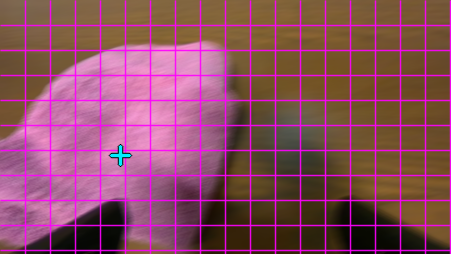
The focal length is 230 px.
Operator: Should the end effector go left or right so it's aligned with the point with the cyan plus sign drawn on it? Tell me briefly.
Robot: Easy: left.
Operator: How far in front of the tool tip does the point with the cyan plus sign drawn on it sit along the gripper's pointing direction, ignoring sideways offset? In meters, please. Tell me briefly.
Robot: Roughly 0.061 m.
